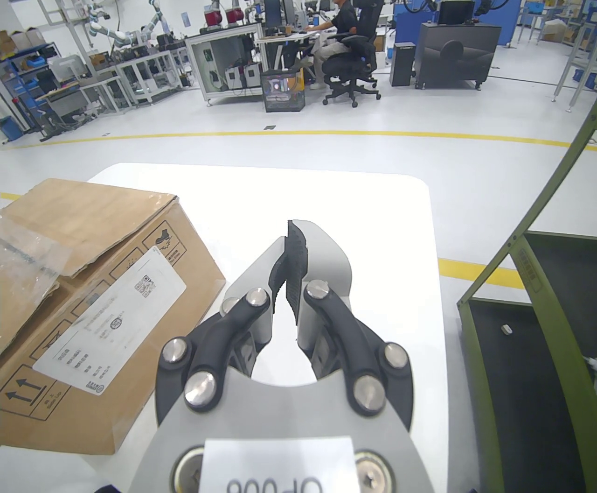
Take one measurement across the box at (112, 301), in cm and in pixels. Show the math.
True span ≈ 29.2 cm
Endpoints: (112, 186), (112, 453)
Apparent span = 453 − 186 = 267 px
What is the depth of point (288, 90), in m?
2.58
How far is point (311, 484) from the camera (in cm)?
4.1
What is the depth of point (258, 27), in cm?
253.4
